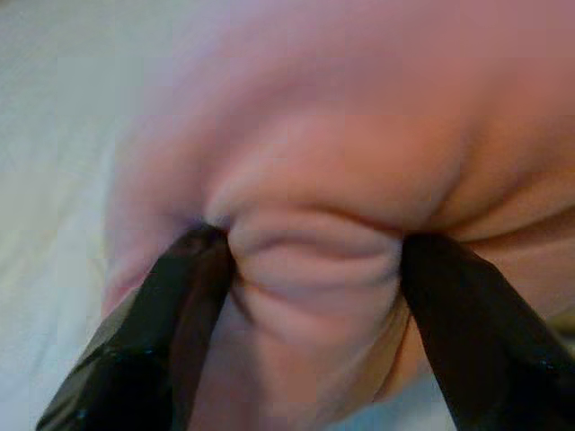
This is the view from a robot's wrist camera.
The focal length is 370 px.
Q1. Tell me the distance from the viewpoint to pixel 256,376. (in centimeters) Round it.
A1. 9 cm

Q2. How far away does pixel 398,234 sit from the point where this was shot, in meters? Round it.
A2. 0.09 m

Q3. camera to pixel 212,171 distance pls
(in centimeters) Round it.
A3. 10 cm

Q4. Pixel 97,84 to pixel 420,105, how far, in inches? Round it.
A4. 19 in

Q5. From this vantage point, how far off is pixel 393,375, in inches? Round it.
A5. 4 in

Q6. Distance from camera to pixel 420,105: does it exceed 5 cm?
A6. Yes

